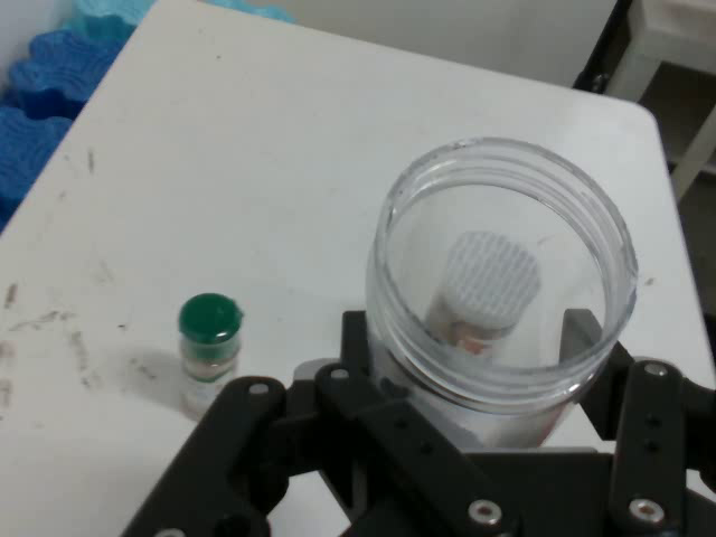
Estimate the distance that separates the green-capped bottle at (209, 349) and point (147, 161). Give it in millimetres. 274 mm.
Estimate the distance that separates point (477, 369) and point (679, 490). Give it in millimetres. 54 mm.
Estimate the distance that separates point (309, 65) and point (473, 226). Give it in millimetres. 589 mm.
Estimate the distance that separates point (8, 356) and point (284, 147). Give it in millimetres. 304 mm.
